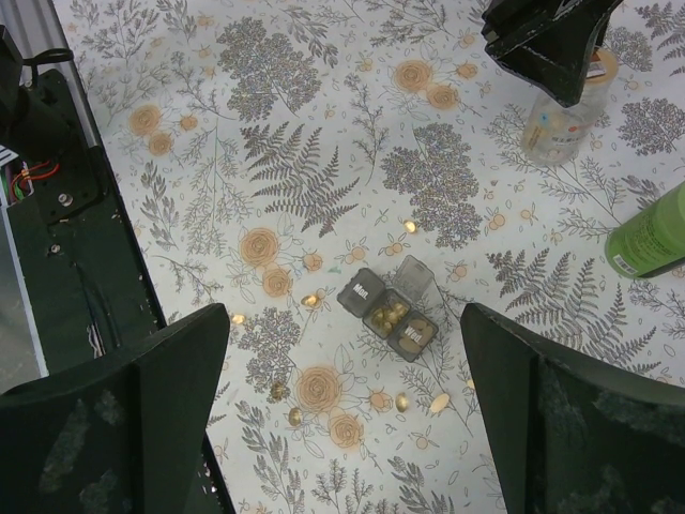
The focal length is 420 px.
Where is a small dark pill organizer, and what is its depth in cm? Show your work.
Position in the image: (365, 295)
Opposite edges: (363, 268), (437, 331)
Apparent size = √((437 − 363)² + (331 − 268)²) = 97 px
Actual size ≈ 8.2 cm
Distance from the camera = focal length × actual size ÷ apparent size = 420 × 8.2 ÷ 97 = 35.5 cm
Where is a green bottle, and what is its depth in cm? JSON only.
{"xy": [645, 246], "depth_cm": 30.4}
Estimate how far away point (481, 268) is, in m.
0.374
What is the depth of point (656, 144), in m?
0.379
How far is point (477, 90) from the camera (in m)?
0.420
